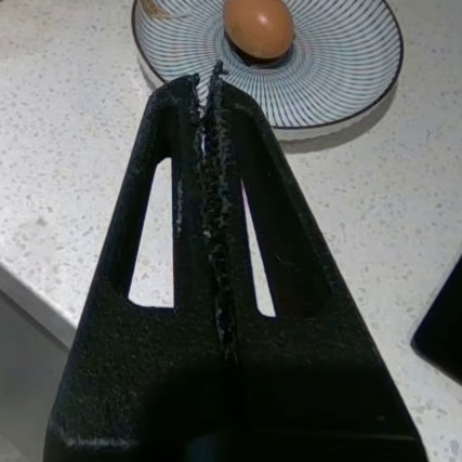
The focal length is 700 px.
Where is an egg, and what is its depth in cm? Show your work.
Position in the image: (256, 16)
Endpoints: (235, 45), (281, 0)
Size in the image = √((281 − 235)² + (45 − 0)²) = 64 px
True size ≈ 4.2 cm
Depth = focal length × true size / size in the image = 700 × 4.2 / 64 = 45.9 cm
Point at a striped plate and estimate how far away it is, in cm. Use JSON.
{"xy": [319, 92], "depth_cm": 46.7}
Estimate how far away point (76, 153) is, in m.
0.436
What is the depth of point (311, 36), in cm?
49.8
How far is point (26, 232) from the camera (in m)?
0.399
